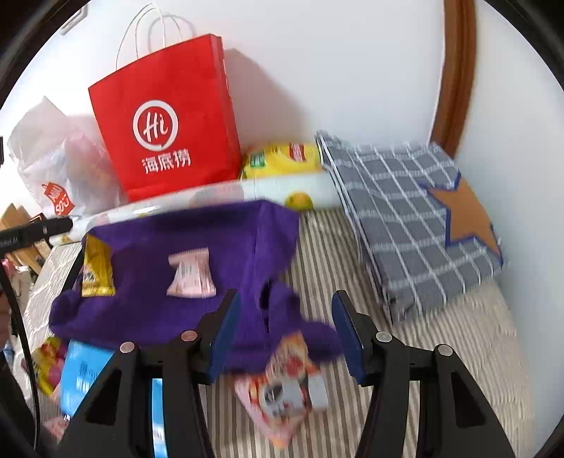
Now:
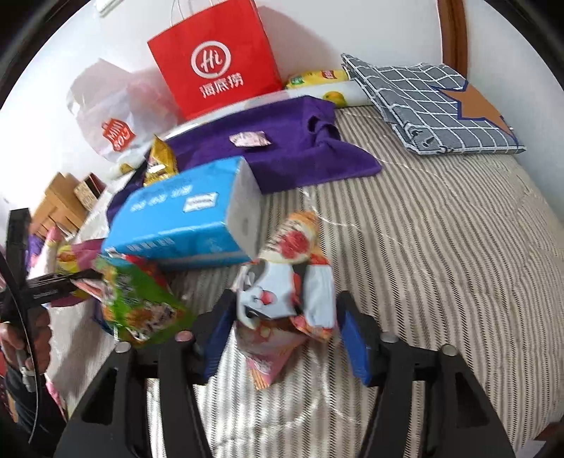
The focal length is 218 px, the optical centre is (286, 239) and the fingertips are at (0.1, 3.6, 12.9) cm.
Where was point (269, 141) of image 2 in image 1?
[213, 283]
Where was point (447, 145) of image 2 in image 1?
[427, 307]
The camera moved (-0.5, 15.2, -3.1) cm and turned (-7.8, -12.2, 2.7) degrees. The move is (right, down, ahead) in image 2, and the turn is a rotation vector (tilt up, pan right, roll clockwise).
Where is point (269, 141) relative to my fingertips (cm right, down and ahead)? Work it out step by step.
Match in image 1: (213, 283)
Lens distortion: too large to triangulate
Depth by eye ≈ 27.1 cm
Right of the camera ≈ -2.3 cm
Down from the camera ≈ -13.3 cm
Offset = (right, down, depth) - fingertips = (-2.3, -13.3, 27.1) - (0.1, 3.6, 12.9) = (-2.4, -16.9, 14.2) cm
Between the fingers? no
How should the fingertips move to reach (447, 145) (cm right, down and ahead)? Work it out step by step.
Match in image 1: (427, 307)
Lens distortion: too large to triangulate
Depth by eye ≈ 18.6 cm
Right of the camera ≈ 19.1 cm
Down from the camera ≈ -11.2 cm
Offset = (right, down, depth) - fingertips = (19.1, -11.2, 18.6) - (0.1, 3.6, 12.9) = (19.0, -14.8, 5.7) cm
Between the fingers? no
